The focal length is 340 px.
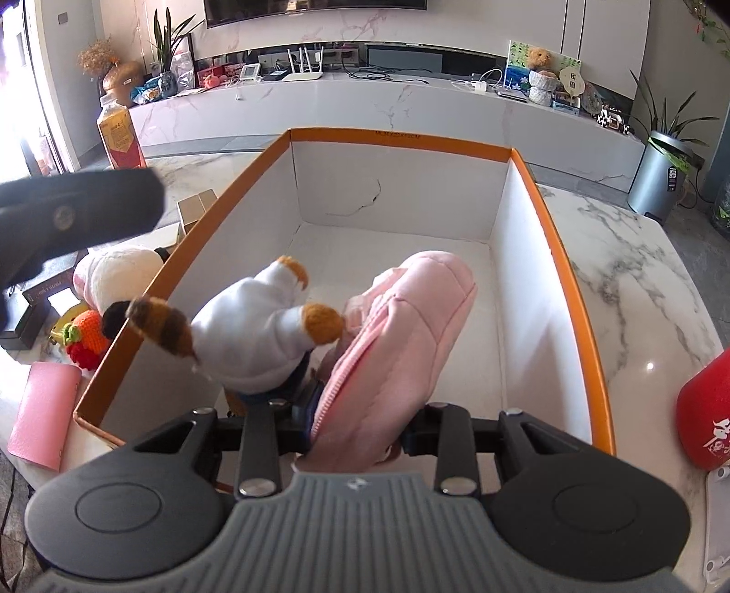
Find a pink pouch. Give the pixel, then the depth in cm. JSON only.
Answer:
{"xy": [400, 341], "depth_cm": 10.1}

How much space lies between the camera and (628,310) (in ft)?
0.976

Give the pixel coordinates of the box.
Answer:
(570,282)

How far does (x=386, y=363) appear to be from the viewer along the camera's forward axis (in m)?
0.098

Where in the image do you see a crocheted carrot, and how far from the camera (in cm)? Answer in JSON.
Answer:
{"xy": [87, 326], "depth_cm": 24.6}

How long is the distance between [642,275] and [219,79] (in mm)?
2145

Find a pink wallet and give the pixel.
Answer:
(41, 413)

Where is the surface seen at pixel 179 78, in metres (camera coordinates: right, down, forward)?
(-1.159, -1.449, 1.609)

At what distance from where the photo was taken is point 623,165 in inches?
48.90

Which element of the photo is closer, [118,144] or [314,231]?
[314,231]

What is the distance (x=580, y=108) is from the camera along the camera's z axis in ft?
4.070

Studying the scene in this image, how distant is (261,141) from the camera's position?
1614mm

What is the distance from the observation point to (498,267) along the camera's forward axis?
0.308 m

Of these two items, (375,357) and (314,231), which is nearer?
(375,357)

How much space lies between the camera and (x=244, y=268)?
0.271 metres

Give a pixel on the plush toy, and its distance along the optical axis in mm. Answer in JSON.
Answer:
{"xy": [246, 334], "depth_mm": 119}

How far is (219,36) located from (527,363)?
2.256 metres

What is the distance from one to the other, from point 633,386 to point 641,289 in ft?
0.518

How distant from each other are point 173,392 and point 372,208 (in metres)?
0.255

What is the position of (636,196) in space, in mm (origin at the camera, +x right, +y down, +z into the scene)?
(1328, -518, 1177)

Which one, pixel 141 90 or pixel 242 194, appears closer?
pixel 242 194

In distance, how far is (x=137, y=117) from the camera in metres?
1.673
